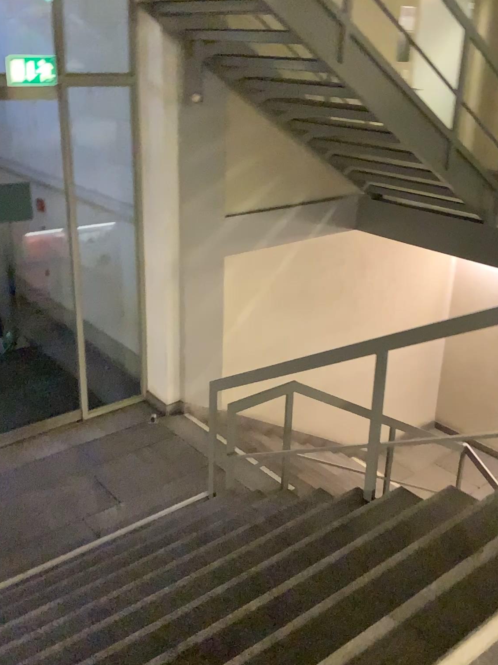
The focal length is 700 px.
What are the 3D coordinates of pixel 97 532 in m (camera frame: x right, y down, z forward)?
(-1.05, 1.38, 4.90)

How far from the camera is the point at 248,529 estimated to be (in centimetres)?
387

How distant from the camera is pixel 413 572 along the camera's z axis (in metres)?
2.53

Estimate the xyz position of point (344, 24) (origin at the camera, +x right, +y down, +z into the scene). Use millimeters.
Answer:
(606, -1956, 4372)

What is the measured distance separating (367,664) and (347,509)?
1687 millimetres

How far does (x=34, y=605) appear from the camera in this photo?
358 cm

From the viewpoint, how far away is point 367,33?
4.62m

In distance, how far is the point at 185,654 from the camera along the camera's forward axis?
8.02 feet

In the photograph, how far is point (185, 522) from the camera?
176 inches

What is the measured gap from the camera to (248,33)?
4314 millimetres

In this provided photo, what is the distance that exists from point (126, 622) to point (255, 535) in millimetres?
955

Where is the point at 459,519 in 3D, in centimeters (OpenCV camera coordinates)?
(88, 77, 293)

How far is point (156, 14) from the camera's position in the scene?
186 inches

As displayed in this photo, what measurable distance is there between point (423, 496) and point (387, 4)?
327 centimetres

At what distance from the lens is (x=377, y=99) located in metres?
4.92
